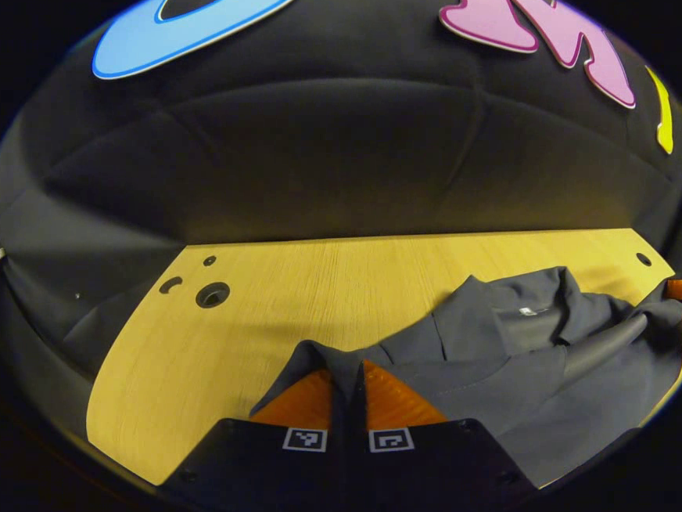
Input: So how far is point (438, 387) from point (199, 338), in centimeters?
Output: about 26.5 cm
Input: So how far is point (454, 296) from point (184, 391), in centimeters?
Output: about 31.8 cm
Input: So how far is point (363, 322) from point (253, 125), in centimeters?
Output: about 26.8 cm
Input: Please compare point (184, 391) and point (199, 338) and say which is nearer to the camera.
Output: point (184, 391)
Input: Estimate the camera's range to point (363, 322). Give it in centimeters.
Output: about 26.2 cm
Input: How far off is point (454, 296) from whoever took this picture, in centimeters?
Output: about 25.3 cm
